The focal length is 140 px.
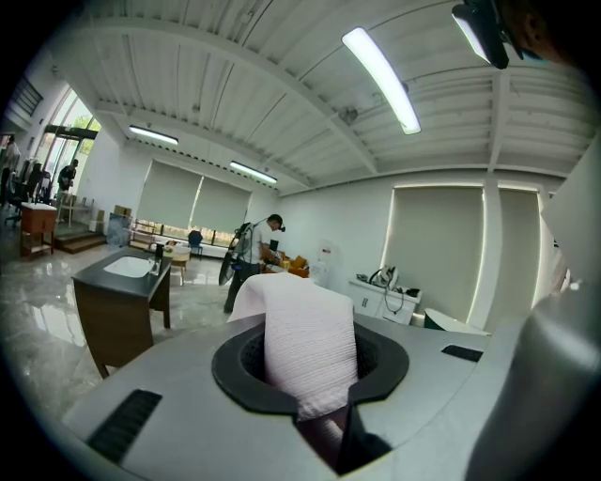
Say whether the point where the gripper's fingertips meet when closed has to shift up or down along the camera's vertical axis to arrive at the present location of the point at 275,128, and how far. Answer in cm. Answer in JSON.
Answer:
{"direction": "up", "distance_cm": 192.0}

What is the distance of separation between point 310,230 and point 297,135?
223.9cm

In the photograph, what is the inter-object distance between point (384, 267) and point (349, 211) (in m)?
1.48

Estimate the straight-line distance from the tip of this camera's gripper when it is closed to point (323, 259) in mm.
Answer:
2843

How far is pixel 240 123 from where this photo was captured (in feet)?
6.28

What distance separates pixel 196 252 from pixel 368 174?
496.7 centimetres

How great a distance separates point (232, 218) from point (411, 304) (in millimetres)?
4955

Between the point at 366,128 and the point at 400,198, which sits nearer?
the point at 366,128

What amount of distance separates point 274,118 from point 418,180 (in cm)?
260.2

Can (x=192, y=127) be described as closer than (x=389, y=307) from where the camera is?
No

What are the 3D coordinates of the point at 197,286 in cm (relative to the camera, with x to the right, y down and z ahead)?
(-190.7, 81.4, 211.5)

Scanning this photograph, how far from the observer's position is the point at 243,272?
1.64m

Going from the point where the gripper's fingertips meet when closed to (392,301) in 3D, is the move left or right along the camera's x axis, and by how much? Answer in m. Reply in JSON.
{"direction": "right", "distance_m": 1.097}

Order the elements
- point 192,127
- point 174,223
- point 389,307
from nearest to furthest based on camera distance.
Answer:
point 389,307 < point 192,127 < point 174,223

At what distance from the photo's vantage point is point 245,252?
162.2cm

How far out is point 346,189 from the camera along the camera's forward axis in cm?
310.4

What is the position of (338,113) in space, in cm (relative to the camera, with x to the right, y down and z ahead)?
(40.5, -155.3, 137.4)

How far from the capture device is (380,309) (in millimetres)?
1654

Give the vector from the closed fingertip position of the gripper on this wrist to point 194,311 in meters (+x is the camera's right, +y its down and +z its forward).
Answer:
(-1.416, 0.857, 1.330)

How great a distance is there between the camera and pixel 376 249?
2428 millimetres

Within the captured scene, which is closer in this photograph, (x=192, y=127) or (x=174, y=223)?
(x=192, y=127)

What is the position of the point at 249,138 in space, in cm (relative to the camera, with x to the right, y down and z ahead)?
(-108.5, -197.8, 232.0)

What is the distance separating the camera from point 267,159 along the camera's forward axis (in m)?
2.94

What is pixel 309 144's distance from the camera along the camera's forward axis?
88.80 inches

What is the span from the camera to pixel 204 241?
4.02 m

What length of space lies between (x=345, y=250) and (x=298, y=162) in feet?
7.24

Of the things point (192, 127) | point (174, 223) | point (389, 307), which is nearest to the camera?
point (389, 307)
